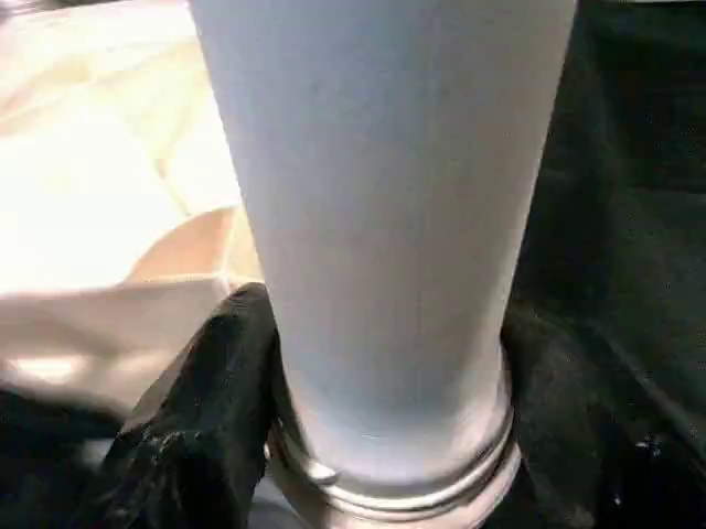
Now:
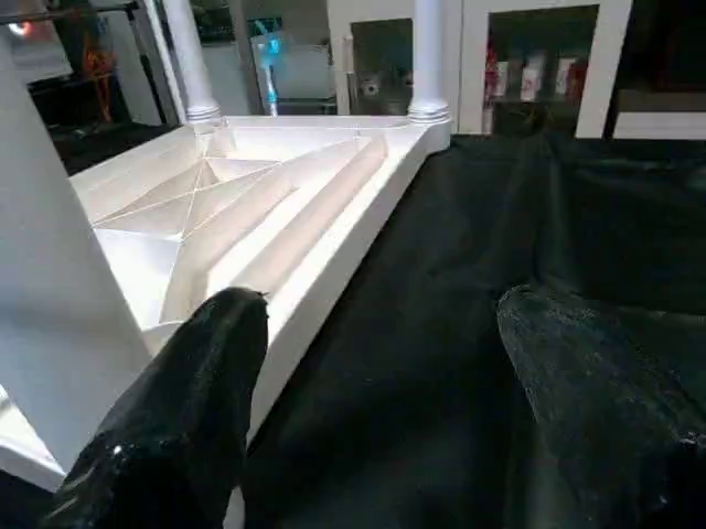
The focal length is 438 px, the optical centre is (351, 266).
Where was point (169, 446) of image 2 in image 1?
on the gripper
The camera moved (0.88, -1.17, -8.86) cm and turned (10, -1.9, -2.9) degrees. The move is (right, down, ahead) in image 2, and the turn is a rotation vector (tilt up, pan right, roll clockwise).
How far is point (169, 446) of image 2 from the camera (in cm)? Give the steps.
Match in image 1: it moves with the camera, so can't triangulate
Estimated depth ≈ 5.5 cm
